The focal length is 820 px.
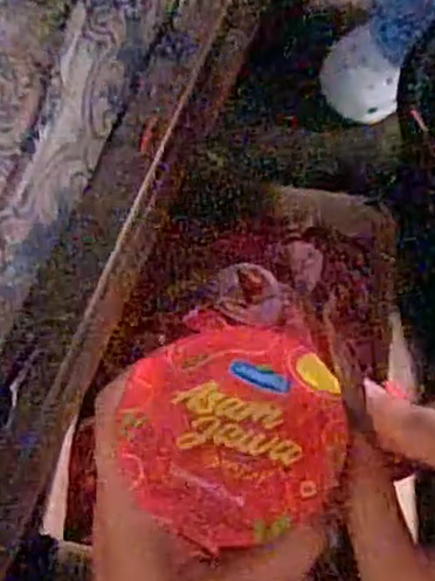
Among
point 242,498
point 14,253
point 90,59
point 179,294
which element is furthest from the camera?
point 179,294

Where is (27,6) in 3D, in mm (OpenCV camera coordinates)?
(-122, -182, 521)

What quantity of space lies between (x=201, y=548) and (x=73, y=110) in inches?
13.11

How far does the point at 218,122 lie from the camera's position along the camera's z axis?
69.7cm

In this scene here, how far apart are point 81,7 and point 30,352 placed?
226 mm

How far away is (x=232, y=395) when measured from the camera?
26.6 cm

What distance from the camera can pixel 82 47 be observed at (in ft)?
1.71

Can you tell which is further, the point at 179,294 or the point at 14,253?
the point at 179,294

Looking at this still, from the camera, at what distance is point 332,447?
25.5 cm

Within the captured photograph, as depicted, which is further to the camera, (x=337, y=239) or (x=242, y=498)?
(x=337, y=239)

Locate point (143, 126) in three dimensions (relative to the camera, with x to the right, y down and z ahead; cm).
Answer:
(-5.1, -11.2, 55.7)

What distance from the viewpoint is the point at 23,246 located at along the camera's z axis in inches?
18.97

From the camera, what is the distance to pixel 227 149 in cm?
70.7

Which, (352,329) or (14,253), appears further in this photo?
(352,329)

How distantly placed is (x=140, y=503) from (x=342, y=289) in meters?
0.48

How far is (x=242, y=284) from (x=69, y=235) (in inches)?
8.62

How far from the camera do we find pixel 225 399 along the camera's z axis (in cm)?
26.6

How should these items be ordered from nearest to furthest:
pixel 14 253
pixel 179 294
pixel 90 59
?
pixel 14 253
pixel 90 59
pixel 179 294

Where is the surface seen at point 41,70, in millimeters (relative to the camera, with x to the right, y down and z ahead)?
(-110, -137, 506)

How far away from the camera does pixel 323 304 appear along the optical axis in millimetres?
714

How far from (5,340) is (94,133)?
0.491ft

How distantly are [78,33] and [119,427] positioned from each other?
33.6cm

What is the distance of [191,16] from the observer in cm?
60.0
